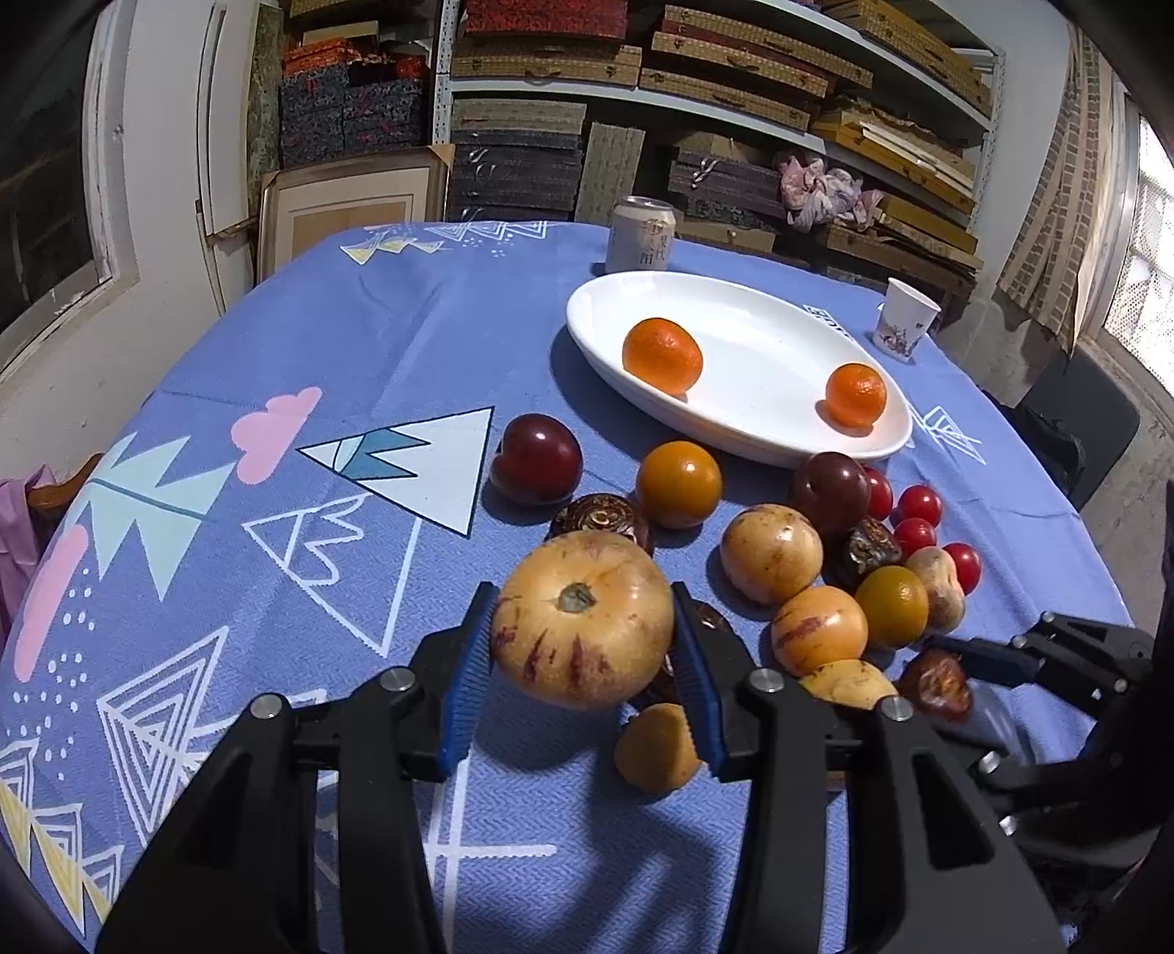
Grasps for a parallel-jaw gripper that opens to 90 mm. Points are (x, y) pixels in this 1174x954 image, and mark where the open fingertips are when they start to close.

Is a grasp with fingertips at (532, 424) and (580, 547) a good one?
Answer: Yes

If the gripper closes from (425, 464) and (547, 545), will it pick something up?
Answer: No

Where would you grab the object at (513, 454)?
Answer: [[468, 477], [604, 486]]

